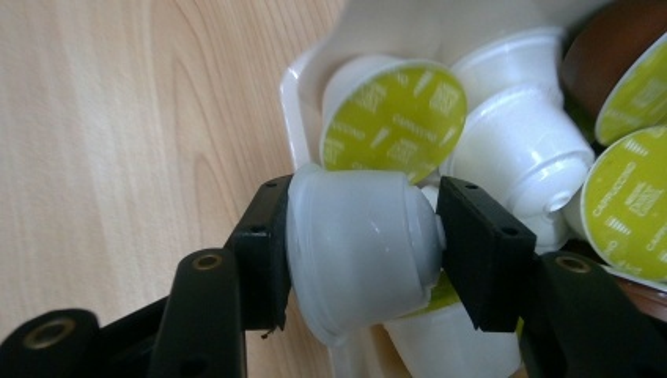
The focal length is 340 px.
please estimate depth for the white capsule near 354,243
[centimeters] around 8.3 centimeters
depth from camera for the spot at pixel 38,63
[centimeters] around 15.4 centimeters
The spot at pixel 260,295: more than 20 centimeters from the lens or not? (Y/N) N
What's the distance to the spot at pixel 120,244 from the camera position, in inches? around 5.9 inches
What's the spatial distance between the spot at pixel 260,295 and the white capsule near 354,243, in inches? around 1.0 inches
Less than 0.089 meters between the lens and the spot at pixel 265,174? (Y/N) N
